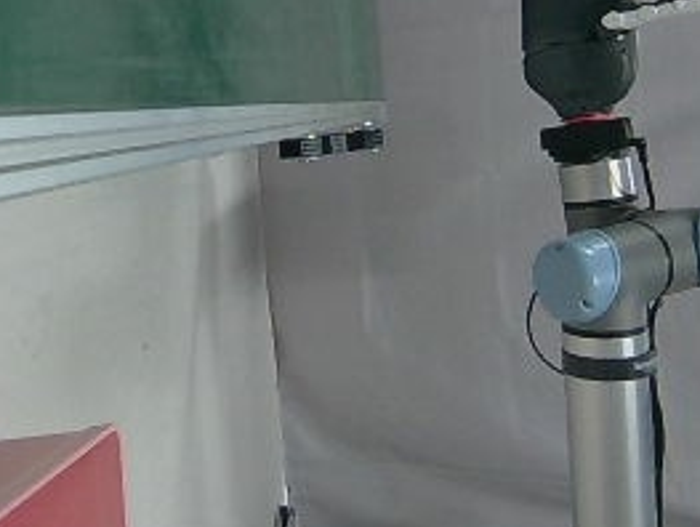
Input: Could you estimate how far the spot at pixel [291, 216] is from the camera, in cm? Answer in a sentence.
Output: The spot at pixel [291, 216] appears at a camera distance of 169.3 centimeters.
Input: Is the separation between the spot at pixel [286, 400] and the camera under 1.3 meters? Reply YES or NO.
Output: NO.
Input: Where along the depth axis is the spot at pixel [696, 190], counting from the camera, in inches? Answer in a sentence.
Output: The distance from the camera to the spot at pixel [696, 190] is 64.3 inches.
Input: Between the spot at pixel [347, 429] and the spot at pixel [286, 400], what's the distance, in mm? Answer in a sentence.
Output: As the crow flies, the spot at pixel [347, 429] to the spot at pixel [286, 400] is 92 millimeters.
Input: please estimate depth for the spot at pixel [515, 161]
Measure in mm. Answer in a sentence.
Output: From the lens, the spot at pixel [515, 161] is about 1657 millimeters away.
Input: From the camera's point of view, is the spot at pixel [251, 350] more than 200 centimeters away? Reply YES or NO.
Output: NO.
